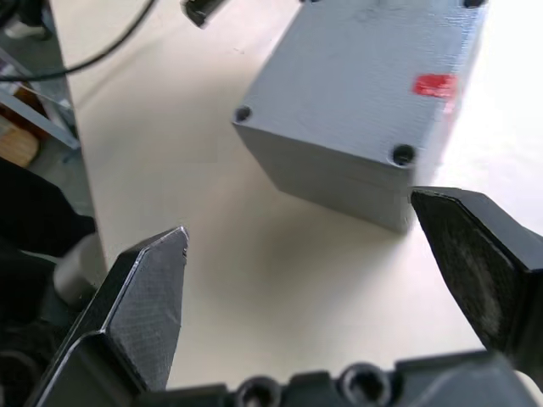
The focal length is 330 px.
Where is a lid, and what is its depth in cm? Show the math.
Pixel: (366, 80)
Endpoints: (280, 43), (453, 91)
Span in the image = sqrt((453 - 280)^2 + (91 - 43)^2) = 180 px
True span: about 7.1 cm
Depth = focal length * true span / span in the image = 330 * 7.1 / 180 = 13.0 cm
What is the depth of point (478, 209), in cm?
7.5
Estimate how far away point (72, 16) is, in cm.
31.1
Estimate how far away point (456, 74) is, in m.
0.111
